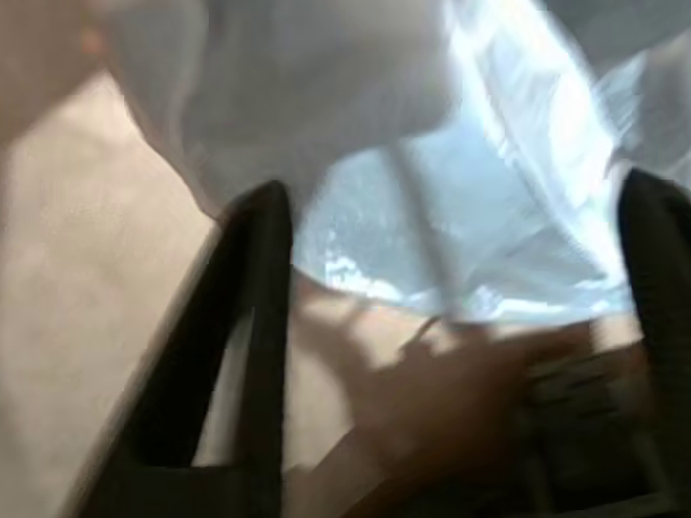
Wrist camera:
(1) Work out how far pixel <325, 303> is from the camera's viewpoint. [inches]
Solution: 24.9 in
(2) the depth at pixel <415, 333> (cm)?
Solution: 64.4 cm
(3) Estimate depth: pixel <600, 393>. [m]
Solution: 0.639 m
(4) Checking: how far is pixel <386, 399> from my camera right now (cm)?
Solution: 67.6 cm
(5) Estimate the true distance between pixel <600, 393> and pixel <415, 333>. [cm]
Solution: 14.5 cm
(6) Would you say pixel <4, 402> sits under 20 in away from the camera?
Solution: No
